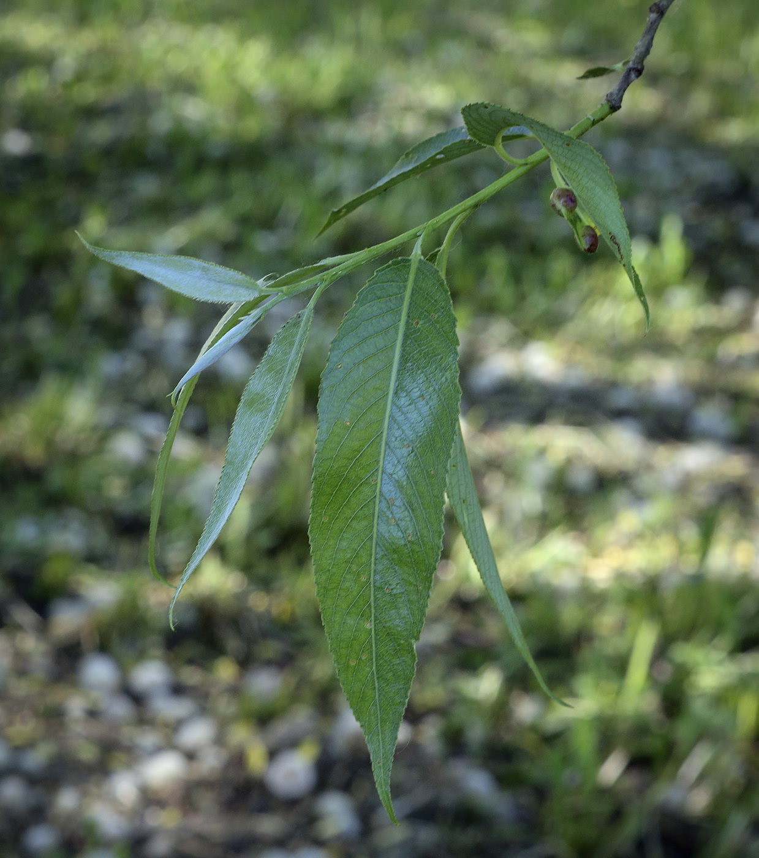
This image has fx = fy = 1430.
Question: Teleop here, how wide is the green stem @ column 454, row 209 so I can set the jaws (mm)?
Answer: roughly 2 millimeters

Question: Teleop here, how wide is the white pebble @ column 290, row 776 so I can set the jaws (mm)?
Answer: roughly 30 millimeters

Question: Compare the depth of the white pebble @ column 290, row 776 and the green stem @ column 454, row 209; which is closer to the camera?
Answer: the green stem

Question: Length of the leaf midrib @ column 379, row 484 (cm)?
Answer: roughly 10.1 centimeters

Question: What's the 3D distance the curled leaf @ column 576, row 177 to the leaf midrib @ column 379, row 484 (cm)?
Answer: roughly 7.1 centimeters

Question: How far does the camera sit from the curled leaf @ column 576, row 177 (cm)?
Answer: roughly 27.2 centimeters

